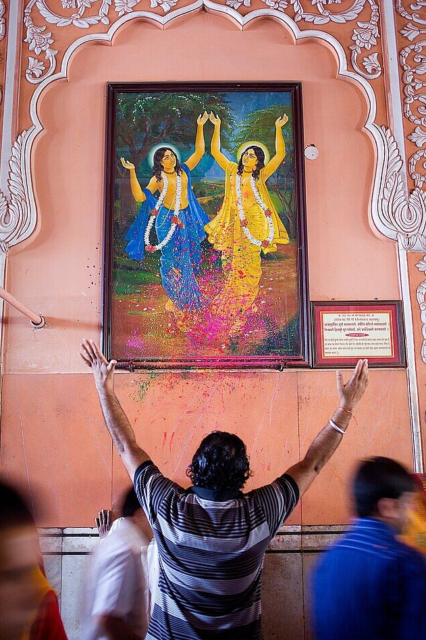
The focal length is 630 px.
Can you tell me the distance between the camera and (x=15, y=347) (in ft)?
11.8

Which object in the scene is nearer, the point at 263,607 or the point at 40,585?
the point at 40,585

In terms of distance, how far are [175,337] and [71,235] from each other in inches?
34.6

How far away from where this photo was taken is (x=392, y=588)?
1.64m

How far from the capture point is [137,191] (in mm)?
3736

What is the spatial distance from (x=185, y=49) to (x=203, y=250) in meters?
1.31

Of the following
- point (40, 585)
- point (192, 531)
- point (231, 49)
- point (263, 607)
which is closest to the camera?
point (40, 585)

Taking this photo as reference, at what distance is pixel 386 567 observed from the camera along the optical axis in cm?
165

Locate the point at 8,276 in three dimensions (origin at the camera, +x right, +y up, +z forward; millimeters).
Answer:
(-1201, 256, 3656)

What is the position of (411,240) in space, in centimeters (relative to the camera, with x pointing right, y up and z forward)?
(116, 46, 368)

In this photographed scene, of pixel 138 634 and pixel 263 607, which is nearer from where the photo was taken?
pixel 138 634

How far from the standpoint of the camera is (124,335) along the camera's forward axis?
3.58 metres

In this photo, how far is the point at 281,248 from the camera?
3.68m

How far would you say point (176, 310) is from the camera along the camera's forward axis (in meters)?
3.61

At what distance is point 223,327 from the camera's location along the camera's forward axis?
11.8ft

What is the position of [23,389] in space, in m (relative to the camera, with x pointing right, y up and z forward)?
(-1.07, -0.40, 3.55)

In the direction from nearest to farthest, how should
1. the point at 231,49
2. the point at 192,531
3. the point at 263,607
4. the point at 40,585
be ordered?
the point at 40,585 < the point at 192,531 < the point at 263,607 < the point at 231,49

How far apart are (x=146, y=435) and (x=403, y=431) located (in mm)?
1434

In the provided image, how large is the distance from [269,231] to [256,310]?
1.56ft

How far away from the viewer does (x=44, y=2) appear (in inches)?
155

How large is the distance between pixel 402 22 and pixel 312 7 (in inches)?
22.6

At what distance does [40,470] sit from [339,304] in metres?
1.93

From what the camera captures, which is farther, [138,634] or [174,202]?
[174,202]
